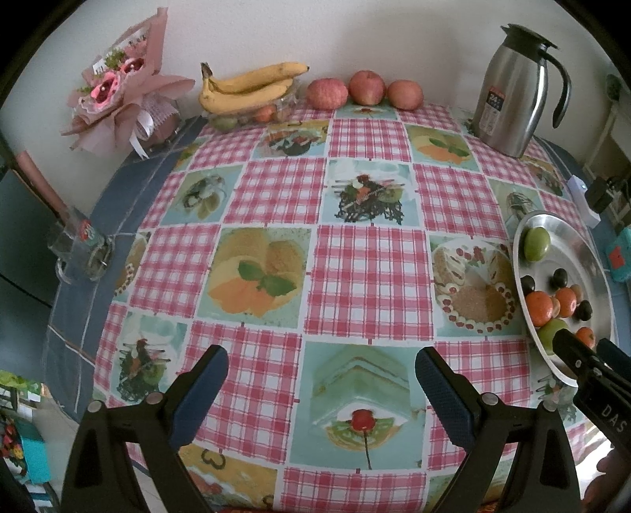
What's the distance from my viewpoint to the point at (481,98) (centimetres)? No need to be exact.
~28 cm.
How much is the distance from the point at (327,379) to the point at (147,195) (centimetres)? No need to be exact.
~43 cm.
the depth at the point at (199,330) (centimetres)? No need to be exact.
~23 cm.
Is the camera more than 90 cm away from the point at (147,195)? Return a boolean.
False
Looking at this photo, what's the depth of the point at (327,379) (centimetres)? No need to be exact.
~20 cm.
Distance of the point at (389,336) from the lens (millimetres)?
~212 mm.
